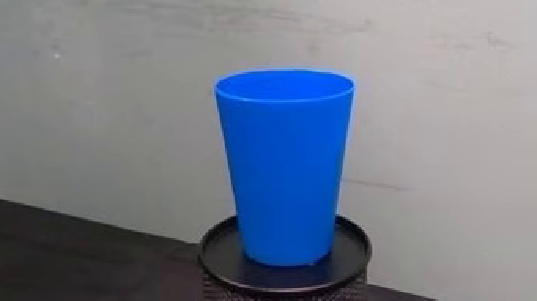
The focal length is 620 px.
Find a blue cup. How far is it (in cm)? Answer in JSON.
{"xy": [284, 117], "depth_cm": 24.8}
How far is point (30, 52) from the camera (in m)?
0.886
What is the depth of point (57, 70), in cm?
87.8
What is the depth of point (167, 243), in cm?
50.0
